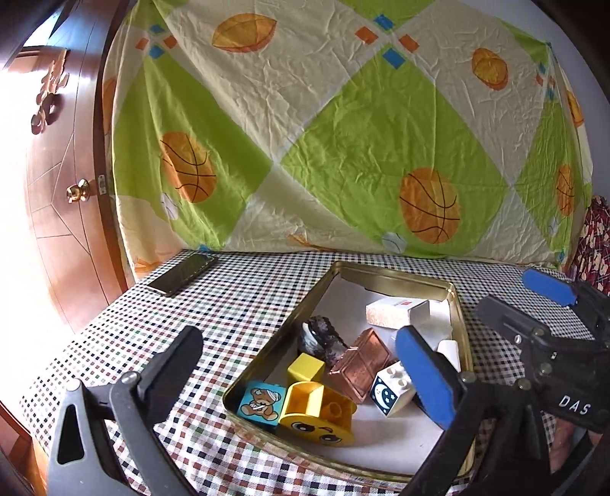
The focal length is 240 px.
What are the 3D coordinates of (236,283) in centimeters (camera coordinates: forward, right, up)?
(40.6, -11.1, -4.0)

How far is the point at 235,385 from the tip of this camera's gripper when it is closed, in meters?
0.09

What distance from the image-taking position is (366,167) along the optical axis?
403 millimetres

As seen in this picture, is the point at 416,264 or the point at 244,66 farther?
the point at 416,264

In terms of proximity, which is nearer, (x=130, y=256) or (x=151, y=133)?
(x=151, y=133)

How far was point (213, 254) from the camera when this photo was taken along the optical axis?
0.52 meters

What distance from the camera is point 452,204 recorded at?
0.41m

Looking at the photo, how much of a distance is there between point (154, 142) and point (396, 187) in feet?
1.75

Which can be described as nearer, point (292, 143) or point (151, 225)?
point (292, 143)

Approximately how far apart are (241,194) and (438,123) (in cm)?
43.5

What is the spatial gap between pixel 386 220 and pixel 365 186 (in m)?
0.08

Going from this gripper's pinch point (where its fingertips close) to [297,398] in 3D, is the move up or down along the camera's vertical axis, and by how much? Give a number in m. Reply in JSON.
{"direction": "down", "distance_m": 0.068}

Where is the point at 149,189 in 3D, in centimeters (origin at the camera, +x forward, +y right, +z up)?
(46.8, -36.4, 17.5)

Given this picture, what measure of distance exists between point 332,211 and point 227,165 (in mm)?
237

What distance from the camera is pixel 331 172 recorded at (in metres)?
0.42

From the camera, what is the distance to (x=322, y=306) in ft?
1.05

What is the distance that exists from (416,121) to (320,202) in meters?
0.26

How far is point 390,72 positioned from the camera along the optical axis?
0.31m

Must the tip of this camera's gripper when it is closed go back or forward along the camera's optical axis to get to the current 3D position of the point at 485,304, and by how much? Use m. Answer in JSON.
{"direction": "back", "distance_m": 0.024}

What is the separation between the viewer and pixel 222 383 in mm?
214

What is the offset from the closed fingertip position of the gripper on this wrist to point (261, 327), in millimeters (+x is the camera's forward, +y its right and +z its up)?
(172, -49, -54)

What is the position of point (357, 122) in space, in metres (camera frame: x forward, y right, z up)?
(0.365, 0.108, 0.255)

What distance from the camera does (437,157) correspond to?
14.64 inches

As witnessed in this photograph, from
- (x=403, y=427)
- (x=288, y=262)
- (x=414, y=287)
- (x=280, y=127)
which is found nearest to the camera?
(x=403, y=427)

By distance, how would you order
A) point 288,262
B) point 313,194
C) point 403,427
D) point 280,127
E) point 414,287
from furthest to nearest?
point 288,262
point 313,194
point 280,127
point 414,287
point 403,427

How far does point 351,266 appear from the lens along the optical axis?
368 millimetres

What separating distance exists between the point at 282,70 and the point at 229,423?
53.5 cm
